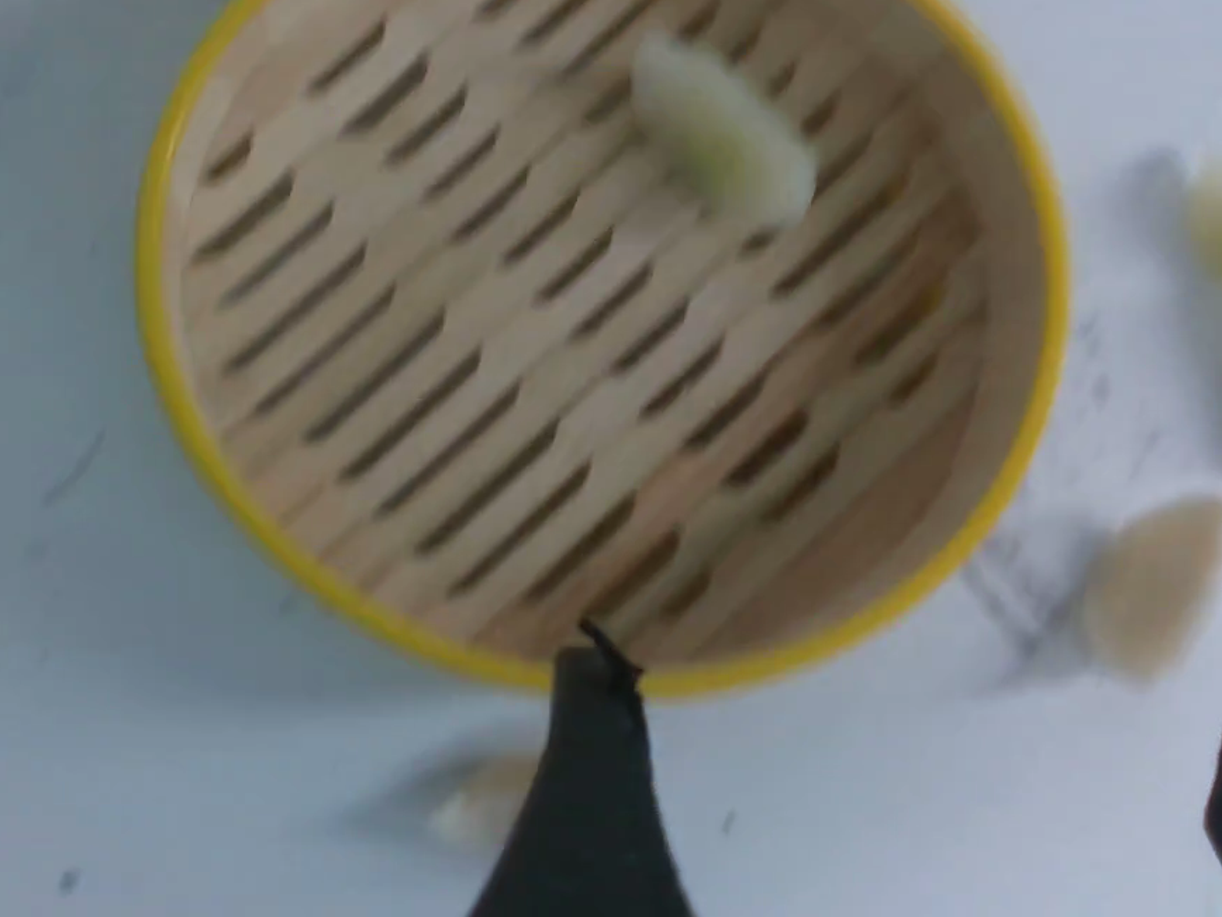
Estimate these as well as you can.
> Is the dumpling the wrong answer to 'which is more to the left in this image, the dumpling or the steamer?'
yes
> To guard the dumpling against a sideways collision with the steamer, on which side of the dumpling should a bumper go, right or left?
left
